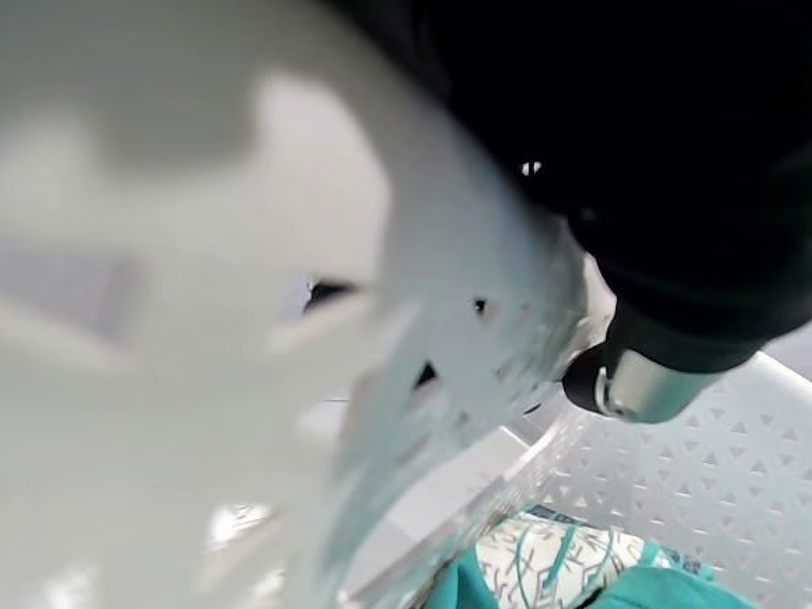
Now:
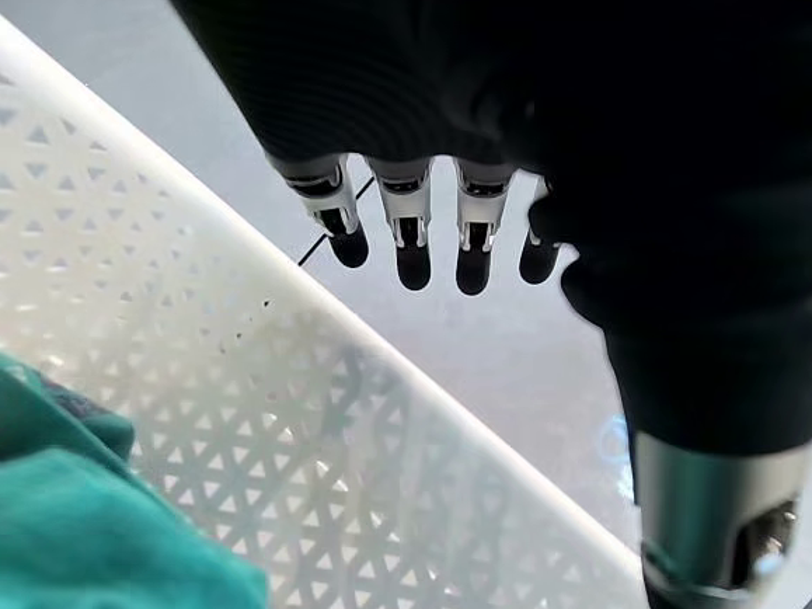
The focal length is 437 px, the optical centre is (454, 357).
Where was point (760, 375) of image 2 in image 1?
on the gripper
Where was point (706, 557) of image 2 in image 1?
on the gripper
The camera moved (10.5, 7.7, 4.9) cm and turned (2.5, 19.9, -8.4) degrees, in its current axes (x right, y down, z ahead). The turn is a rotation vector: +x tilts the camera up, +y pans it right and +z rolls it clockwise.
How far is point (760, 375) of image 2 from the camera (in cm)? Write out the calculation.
Match in image 1: it moves with the camera, so can't triangulate
Depth by eye ≈ 6.0 cm
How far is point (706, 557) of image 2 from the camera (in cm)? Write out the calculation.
Match in image 1: it moves with the camera, so can't triangulate
Depth by eye ≈ 8.6 cm
